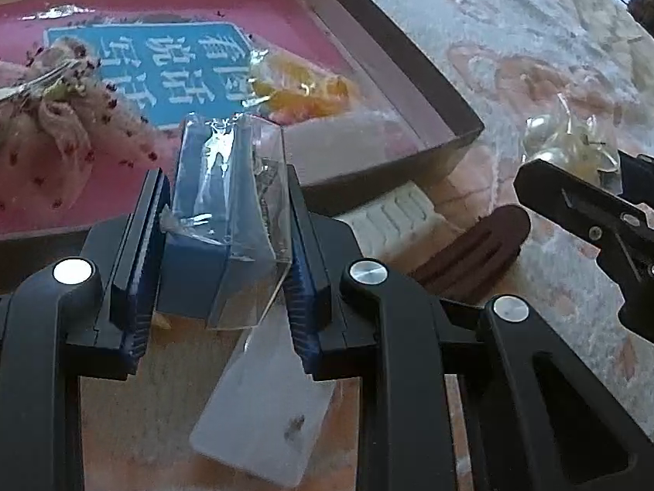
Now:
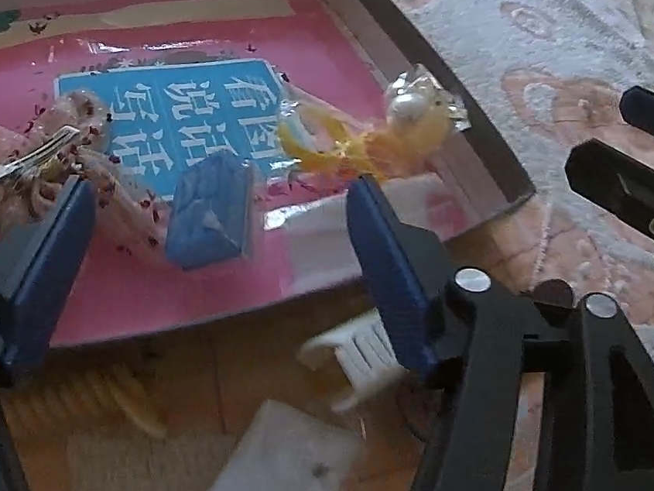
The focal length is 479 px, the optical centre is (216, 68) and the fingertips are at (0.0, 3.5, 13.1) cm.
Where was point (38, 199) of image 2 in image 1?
[46, 115]
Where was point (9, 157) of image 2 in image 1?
[15, 82]
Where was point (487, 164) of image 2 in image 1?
[438, 110]
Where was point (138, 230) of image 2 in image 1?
[140, 144]
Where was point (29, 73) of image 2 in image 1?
[19, 27]
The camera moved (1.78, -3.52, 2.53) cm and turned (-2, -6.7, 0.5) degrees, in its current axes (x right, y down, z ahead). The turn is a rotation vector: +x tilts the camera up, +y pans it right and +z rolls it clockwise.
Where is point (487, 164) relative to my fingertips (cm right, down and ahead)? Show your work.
Match in image 1: (438, 110)
Lens distortion: too large to triangulate
Estimated depth ~ 21.4 cm
Right of the camera ~ 13.9 cm
Down from the camera ~ 4.9 cm
Offset = (right, down, depth) - fingertips = (13.9, 4.9, 21.4) - (0.0, 3.5, 13.1) = (13.9, 1.4, 8.3) cm
Between the fingers? no
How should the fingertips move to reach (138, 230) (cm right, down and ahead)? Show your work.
Match in image 1: (140, 144)
Lens distortion: small
With the camera's turn undone = (140, 144) rotated by (2, 6.7, -0.5) degrees = (197, 127)
Parallax in y = 127 - 230 = -103 px
Pixels from centre = 127 - 68 = 59 px
Depth = (focal length * move down - pixels from centre * move ahead) / parallax = (479 * (-3.52) - 59 * 2.53) / (-103) = (-1686.08 - 149.27) / (-103) = -1835.35 / (-103) = 17.8 cm
Right of the camera ~ -3.1 cm
Down from the camera ~ 6.4 cm
Offset = (right, down, depth) - fingertips = (-3.1, 6.4, 17.8) - (0.0, 3.5, 13.1) = (-3.1, 2.9, 4.7) cm
Between the fingers? no
